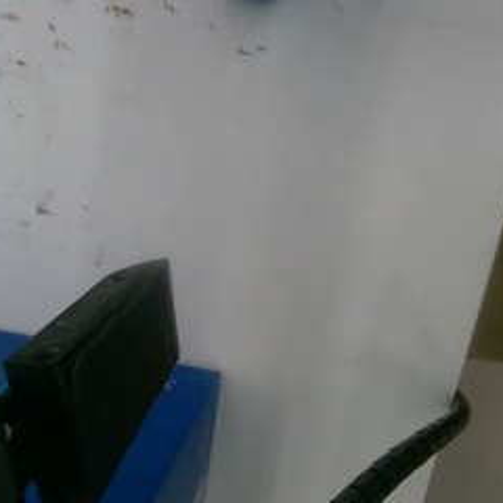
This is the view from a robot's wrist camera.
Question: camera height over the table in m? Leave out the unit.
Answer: 0.259

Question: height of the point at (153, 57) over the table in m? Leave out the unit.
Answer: 0.000

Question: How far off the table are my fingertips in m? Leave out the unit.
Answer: 0.148

